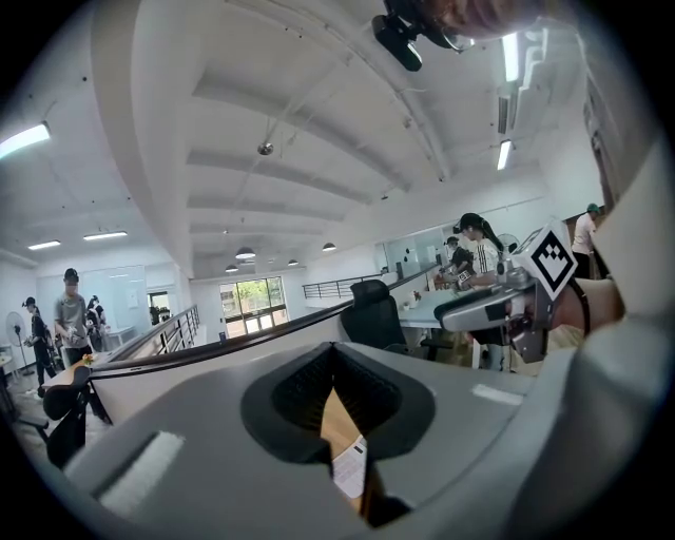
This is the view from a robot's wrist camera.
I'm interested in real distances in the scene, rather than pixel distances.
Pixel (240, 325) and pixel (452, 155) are twenty-nine feet apart.
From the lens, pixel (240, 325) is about eighteen feet away.
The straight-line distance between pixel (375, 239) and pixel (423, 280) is twelve feet.
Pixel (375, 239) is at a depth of nineteen feet.
